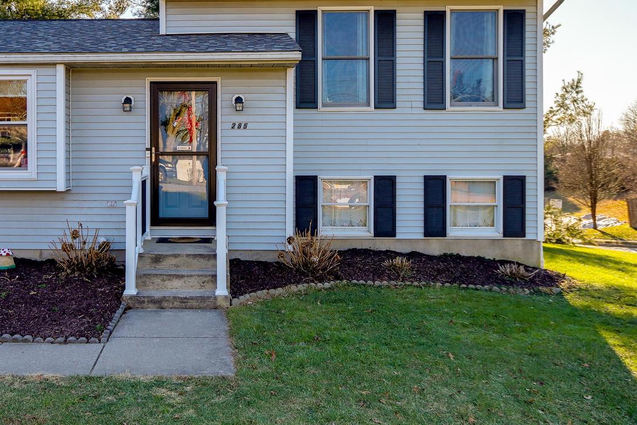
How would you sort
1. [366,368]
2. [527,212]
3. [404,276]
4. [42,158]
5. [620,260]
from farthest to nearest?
[620,260]
[527,212]
[404,276]
[42,158]
[366,368]

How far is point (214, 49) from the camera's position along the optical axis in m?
6.73

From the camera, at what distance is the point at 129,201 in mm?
5581

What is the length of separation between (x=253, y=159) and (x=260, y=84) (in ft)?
3.87

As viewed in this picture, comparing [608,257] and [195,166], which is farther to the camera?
[608,257]

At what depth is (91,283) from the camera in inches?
239

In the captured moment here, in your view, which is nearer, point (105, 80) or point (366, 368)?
point (366, 368)

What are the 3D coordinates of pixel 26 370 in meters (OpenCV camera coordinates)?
(-2.47, 1.35, 3.76)

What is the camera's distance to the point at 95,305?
5.35m

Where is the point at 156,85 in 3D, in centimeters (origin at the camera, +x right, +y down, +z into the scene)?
(-254, -200, 697)

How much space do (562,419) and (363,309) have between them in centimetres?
238

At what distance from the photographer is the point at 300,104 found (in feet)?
26.3

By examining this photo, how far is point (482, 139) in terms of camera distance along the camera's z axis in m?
8.80

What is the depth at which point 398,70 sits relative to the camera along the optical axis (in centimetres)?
842

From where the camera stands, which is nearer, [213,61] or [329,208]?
[213,61]

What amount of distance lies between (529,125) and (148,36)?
21.8ft

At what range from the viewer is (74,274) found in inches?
244

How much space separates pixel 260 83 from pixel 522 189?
4.84 metres

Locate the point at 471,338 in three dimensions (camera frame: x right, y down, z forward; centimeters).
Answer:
(145, 122, 538)

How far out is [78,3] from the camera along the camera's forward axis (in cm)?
1831

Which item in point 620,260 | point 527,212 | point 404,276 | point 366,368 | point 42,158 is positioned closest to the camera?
point 366,368

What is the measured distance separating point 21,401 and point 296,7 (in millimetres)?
7007

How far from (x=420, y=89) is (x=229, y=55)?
3.50 m
